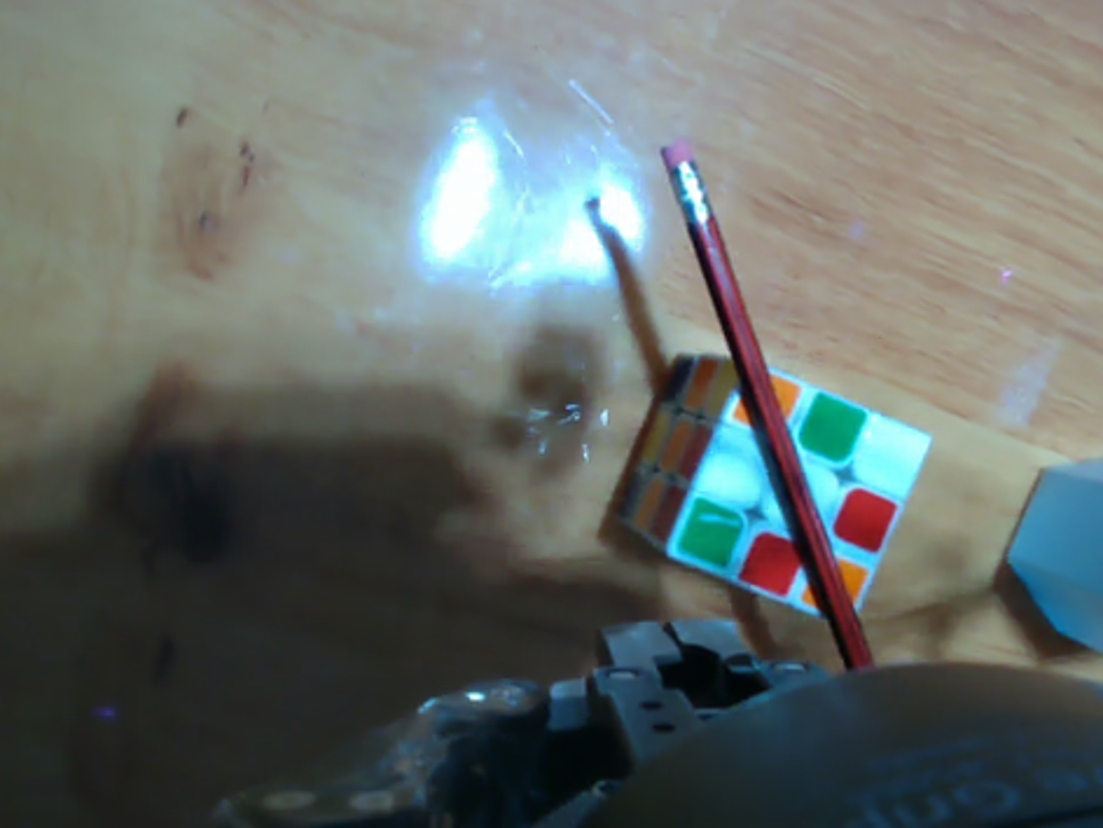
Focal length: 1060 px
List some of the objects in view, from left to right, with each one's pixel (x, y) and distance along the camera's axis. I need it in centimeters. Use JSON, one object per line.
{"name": "rubik's cube", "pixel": [699, 492], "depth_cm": 27.2}
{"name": "red pencil", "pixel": [777, 445], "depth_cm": 26.6}

